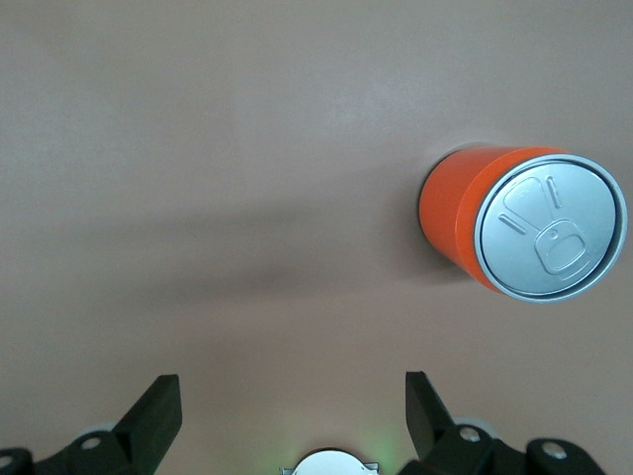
> From the jaws, how far left or right is the orange can near x=528, y=218?
Measured sideways from the fingers, the position of the orange can near x=528, y=218 is 23.3cm right.
> How far forward along the tool axis does the orange can near x=528, y=218 sit relative to the gripper's fingertips?
Only counting the approach direction, the orange can near x=528, y=218 is forward of the fingertip plane by 24.1cm.
